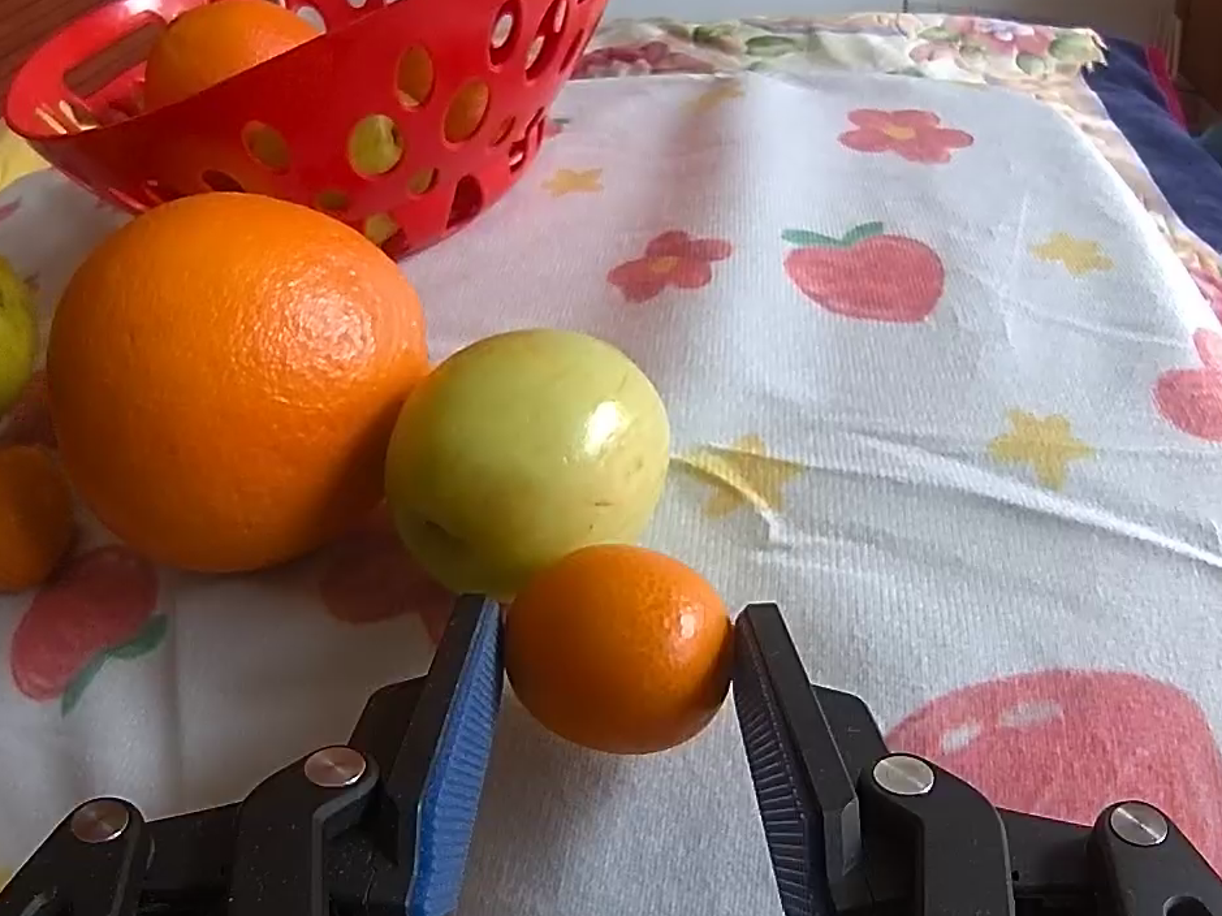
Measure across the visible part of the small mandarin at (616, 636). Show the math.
Real size ≈ 3.1 cm
Edge pixels: (616, 545), (616, 754)
Size in pixels = 754 − 545 = 209 px
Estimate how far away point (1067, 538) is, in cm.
14.8
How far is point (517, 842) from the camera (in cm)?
11.9
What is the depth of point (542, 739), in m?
0.133
